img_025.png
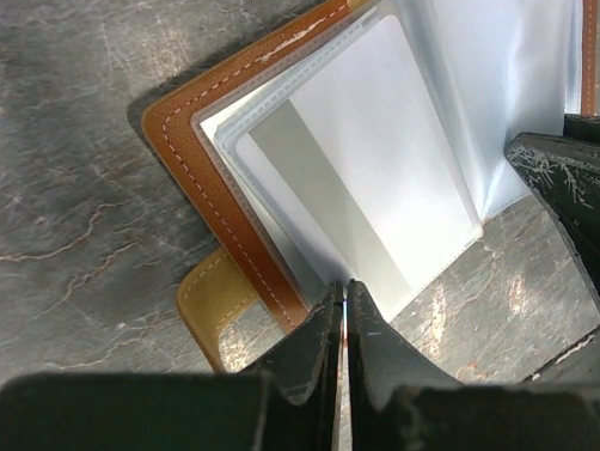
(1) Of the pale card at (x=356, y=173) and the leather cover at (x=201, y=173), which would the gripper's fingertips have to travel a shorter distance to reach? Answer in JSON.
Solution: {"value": "pale card"}
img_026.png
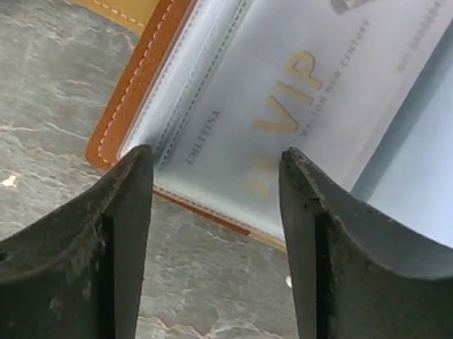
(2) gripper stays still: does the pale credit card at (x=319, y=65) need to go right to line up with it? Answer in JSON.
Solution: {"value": false}
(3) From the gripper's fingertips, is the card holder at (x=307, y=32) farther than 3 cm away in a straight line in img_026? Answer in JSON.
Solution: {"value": true}
